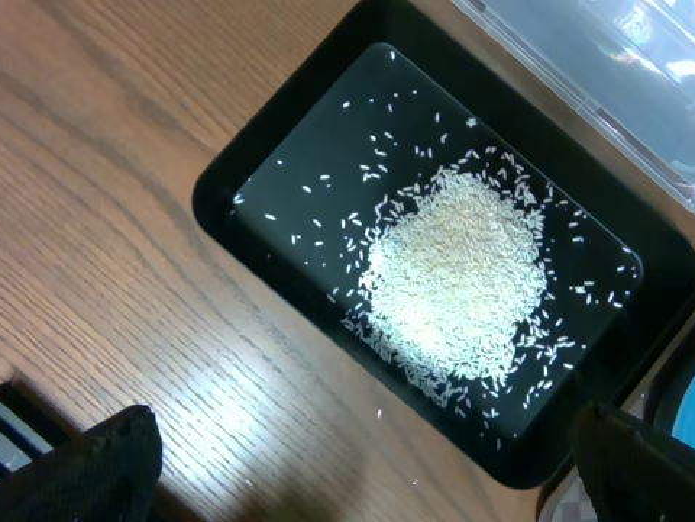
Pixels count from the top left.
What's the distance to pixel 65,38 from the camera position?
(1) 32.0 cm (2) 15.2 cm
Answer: 1
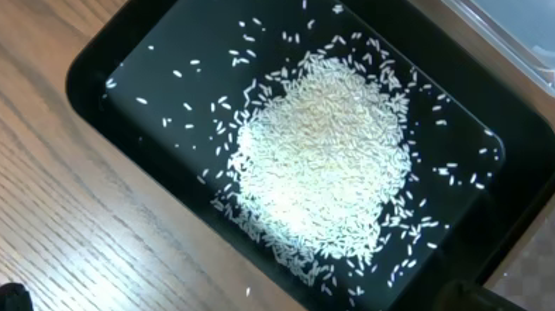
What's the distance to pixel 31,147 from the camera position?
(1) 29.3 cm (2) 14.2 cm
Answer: 1
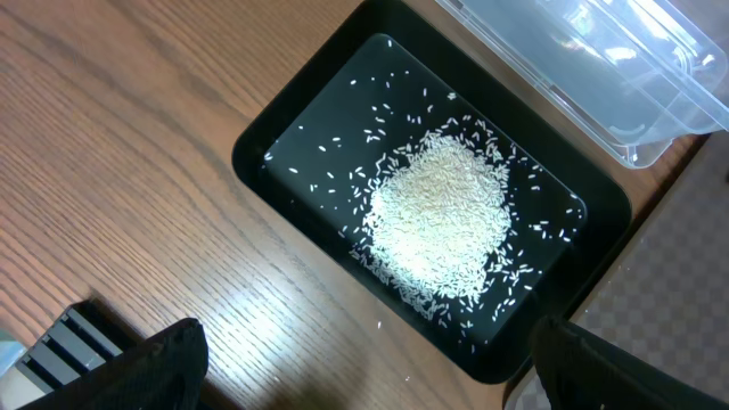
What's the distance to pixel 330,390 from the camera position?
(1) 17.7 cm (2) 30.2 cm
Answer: 2
